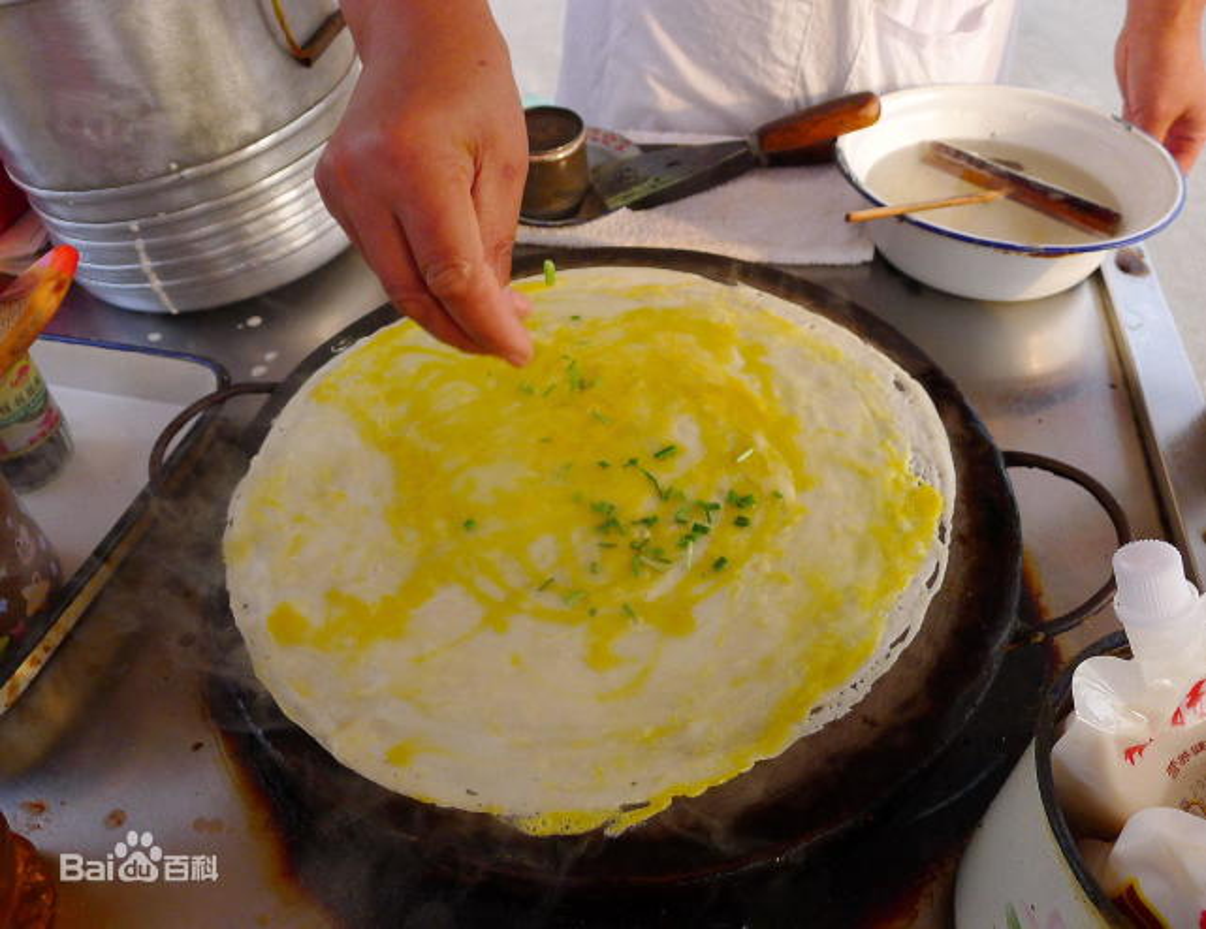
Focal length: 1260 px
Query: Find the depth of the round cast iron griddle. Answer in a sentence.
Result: Measured from the camera, the round cast iron griddle is 0.594 metres away.
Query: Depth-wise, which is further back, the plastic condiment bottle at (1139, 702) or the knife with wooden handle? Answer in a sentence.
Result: Of the plastic condiment bottle at (1139, 702) and the knife with wooden handle, the one with the larger depth is the knife with wooden handle.
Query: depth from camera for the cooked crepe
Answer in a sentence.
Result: The camera sees the cooked crepe at a depth of 0.665 metres.
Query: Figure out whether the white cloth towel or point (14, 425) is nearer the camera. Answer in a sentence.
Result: Point (14, 425) and the white cloth towel differ in depth, and the closer of them is point (14, 425).
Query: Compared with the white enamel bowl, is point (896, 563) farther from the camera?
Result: no
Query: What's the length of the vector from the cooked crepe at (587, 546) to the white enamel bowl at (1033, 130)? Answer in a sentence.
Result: Going straight from the cooked crepe at (587, 546) to the white enamel bowl at (1033, 130) covers 0.486 metres.
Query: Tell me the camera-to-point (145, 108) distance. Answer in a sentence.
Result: Measured from the camera, point (145, 108) is 0.762 metres away.
